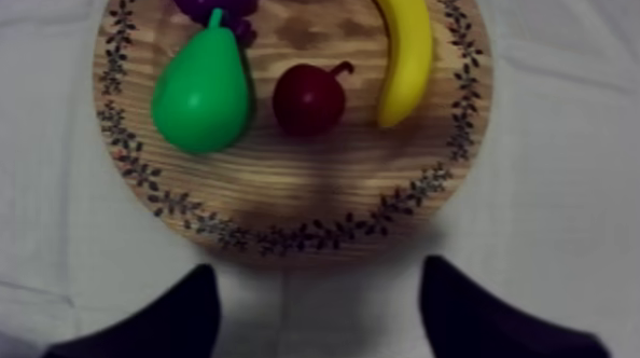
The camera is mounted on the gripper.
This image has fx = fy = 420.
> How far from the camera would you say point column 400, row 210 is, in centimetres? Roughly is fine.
Somewhere near 28 centimetres.
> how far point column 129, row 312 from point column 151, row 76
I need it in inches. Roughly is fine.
About 7 inches.
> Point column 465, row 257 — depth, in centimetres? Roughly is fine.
Roughly 30 centimetres from the viewpoint.
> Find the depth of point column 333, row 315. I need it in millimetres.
Roughly 293 millimetres.
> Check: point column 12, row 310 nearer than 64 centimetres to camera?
Yes
